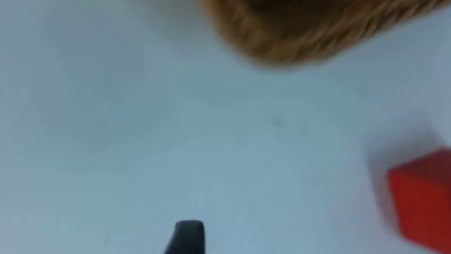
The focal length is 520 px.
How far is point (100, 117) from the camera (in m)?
0.26
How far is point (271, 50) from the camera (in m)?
0.23
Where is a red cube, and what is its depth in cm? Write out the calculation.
Location: (431, 199)
Edge pixels: (423, 156), (423, 246)
Size in the image = 246 - 156 = 90 px
Actual size ≈ 5.4 cm
Depth = focal length × actual size / size in the image = 520 × 5.4 / 90 = 31.2 cm
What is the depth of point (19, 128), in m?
0.25
